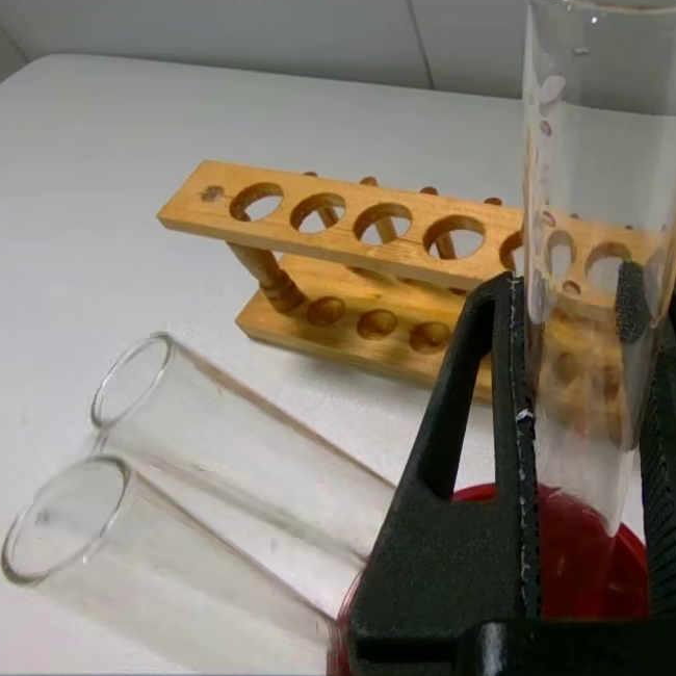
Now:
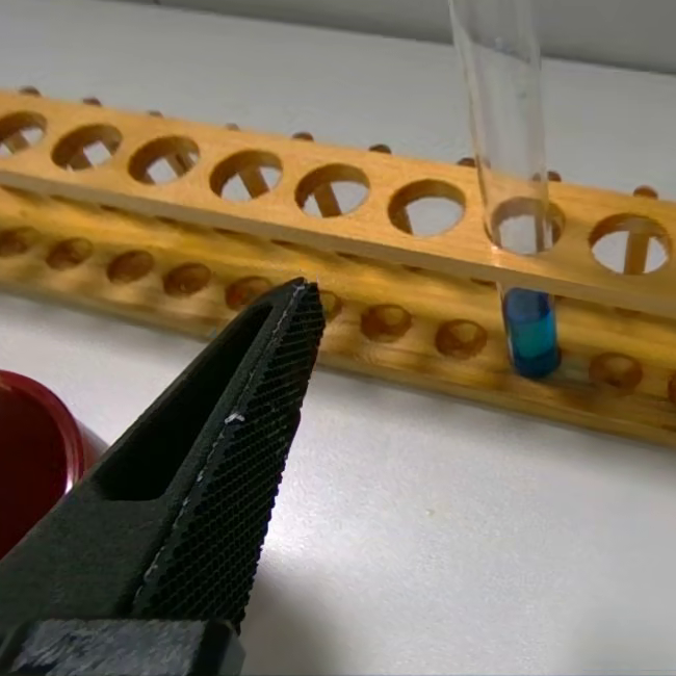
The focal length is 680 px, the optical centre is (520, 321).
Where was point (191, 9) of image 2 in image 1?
[466, 92]
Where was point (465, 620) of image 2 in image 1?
out of view
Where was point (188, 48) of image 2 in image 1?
[477, 130]
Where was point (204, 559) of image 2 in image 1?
on the gripper
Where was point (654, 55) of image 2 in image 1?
out of view
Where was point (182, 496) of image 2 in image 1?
on the gripper
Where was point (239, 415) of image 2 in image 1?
on the gripper
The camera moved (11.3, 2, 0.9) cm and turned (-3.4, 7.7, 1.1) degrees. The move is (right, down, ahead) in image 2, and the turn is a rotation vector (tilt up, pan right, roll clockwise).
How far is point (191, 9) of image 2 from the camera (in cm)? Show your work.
Same point in image 1: (466, 92)
Lens distortion: small
Corrected for the turn = (466, 92) rotated by (3.4, -7.7, -1.1) degrees = (365, 43)
Disparity in x = 365 - 191 = 174 px
Pixels from centre = 365 - 520 = -155 px
Depth = (focal length · move right - pixels from centre · move ahead) / disparity = (680 · 11.3 - (-155) · 0.9) / 174 = (7684 - (-139.5)) / 174 = 7823.5 / 174 = 45.0 cm
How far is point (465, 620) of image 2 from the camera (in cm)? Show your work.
Same point in image 1: out of view, so can't triangulate
Depth ≈ 21.3 cm
